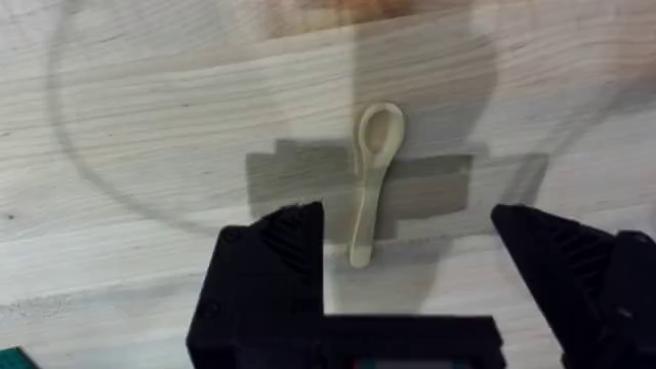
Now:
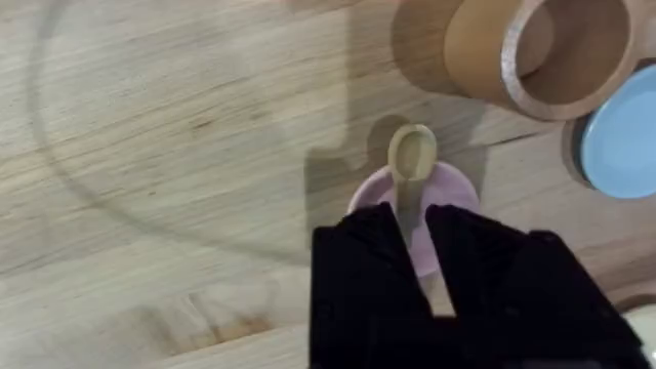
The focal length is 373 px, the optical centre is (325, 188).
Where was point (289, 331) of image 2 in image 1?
[435, 20]
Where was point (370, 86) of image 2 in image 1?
out of view
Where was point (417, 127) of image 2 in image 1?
moved
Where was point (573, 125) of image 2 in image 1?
out of view
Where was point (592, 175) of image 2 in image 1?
out of view
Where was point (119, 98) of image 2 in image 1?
out of view
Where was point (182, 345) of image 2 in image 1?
[289, 19]
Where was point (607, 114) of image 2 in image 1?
out of view
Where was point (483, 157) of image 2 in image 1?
out of view
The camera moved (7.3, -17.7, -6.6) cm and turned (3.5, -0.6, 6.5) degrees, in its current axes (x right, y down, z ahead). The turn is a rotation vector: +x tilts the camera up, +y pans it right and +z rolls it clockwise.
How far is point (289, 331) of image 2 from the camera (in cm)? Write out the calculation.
Same point in image 1: (435, 20)
Lens distortion: small
Corrected for the turn = (435, 20) rotated by (-3.5, 0.6, -6.5) degrees = (418, 35)
Parallax in y = 35 - 331 = -296 px
Pixels from centre = 35 - 188 = -153 px
Depth = (focal length · move down - pixels from centre · move ahead) / parallax = (373 · (-17.7) - (-153) · (-6.6)) / (-296) = (-6602.1 - 1009.8) / (-296) = -7611.9 / (-296) = 25.7 cm
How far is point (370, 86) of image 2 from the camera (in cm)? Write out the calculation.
Same point in image 1: out of view, so can't triangulate
Estimated depth ≈ 19.8 cm
